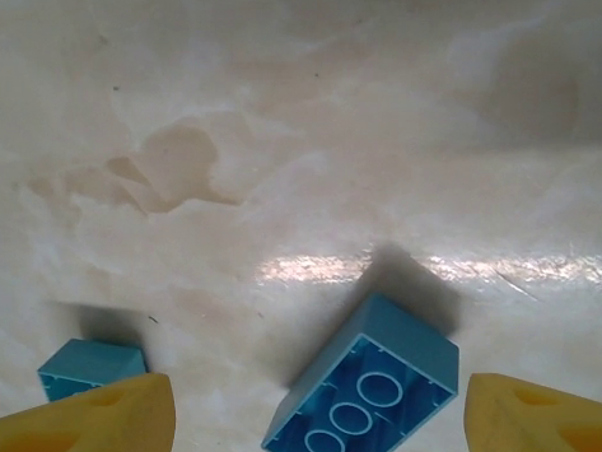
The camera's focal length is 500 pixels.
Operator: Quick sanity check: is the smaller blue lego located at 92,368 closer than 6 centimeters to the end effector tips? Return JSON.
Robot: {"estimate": false}
